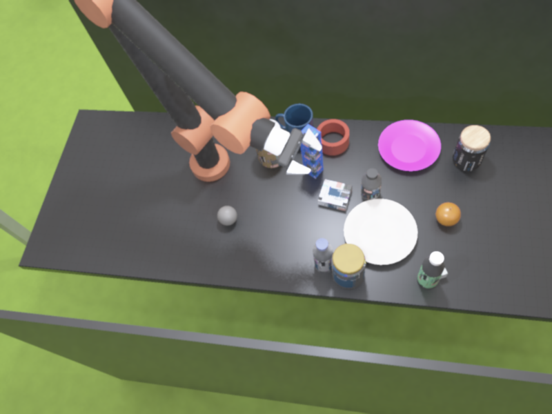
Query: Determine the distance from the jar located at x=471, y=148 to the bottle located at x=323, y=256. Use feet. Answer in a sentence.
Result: The estimated distance from the bottle located at x=323, y=256 to the jar located at x=471, y=148 is 1.7 feet.
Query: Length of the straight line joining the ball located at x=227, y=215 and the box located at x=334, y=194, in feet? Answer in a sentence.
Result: distance from the ball located at x=227, y=215 to the box located at x=334, y=194 is roughly 1.0 feet
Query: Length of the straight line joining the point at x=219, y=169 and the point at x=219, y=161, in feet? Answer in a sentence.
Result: The segment joining the point at x=219, y=169 and the point at x=219, y=161 has a length of 0.1 feet.
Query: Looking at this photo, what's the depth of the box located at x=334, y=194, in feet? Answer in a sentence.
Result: The box located at x=334, y=194 is at a depth of 4.7 feet.
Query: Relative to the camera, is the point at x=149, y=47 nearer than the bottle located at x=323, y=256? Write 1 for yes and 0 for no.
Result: 1
